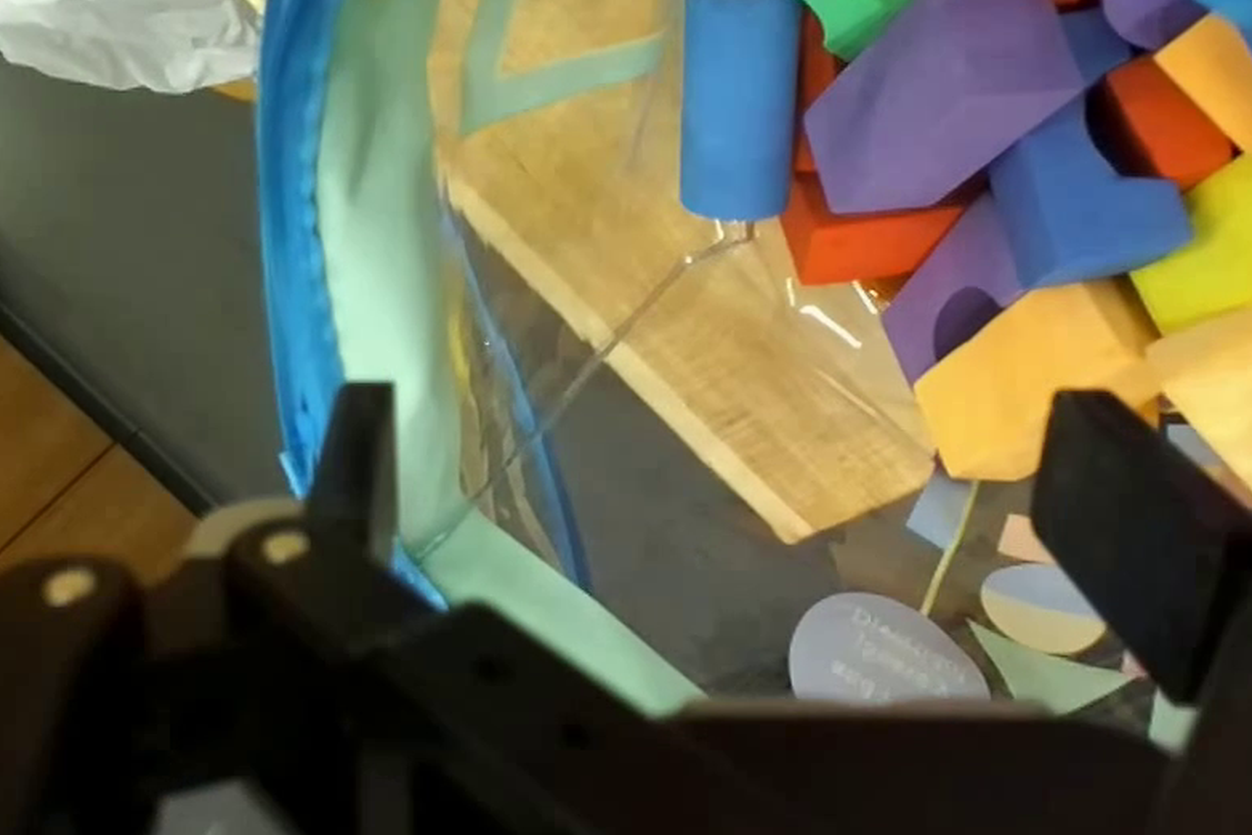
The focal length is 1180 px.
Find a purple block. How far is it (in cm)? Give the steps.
Pixel: (946, 93)
Edges: (822, 182), (1052, 3)
Apparent size = √((1052 − 822)² + (182 − 3)²) = 291 px
Actual size ≈ 8.4 cm
Depth = focal length × actual size ÷ apparent size = 1180 × 8.4 ÷ 291 = 34.1 cm
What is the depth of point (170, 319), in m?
2.465
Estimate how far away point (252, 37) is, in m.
0.916
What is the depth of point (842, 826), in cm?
8.3
